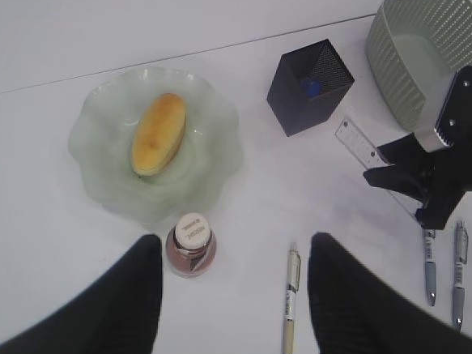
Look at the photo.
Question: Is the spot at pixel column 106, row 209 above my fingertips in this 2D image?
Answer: Yes.

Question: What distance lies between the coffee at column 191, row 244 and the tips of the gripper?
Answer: 9.6 in.

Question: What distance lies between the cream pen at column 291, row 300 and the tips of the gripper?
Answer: 16.1 in.

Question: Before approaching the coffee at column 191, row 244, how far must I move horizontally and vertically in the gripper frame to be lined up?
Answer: Left: 1.5 in / down: 5.0 in.

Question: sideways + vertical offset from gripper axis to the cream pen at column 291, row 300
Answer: Right: 2.9 in / down: 10.6 in.

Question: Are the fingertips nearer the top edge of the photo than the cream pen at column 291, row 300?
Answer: Yes.

